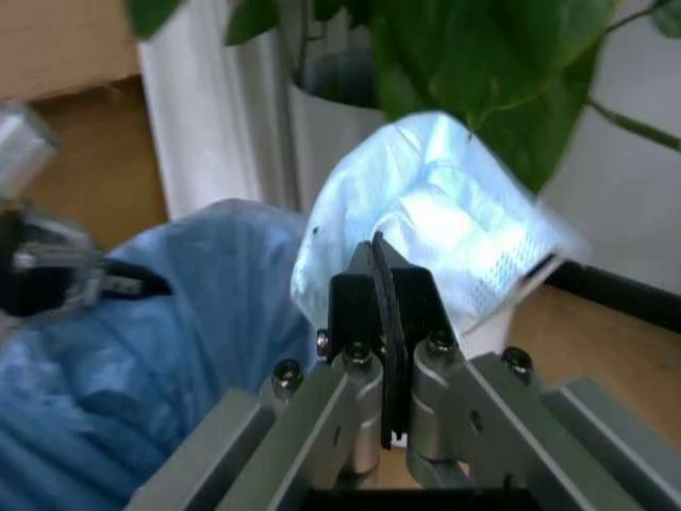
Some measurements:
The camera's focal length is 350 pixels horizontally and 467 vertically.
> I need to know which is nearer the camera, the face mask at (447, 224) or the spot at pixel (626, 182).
The face mask at (447, 224)
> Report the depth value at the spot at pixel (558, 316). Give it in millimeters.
About 736 millimeters
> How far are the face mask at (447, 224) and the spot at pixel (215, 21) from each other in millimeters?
About 545 millimeters
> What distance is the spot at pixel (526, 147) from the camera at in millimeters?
About 245 millimeters
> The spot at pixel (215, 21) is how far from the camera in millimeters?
About 554 millimeters
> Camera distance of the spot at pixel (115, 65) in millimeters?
About 604 millimeters
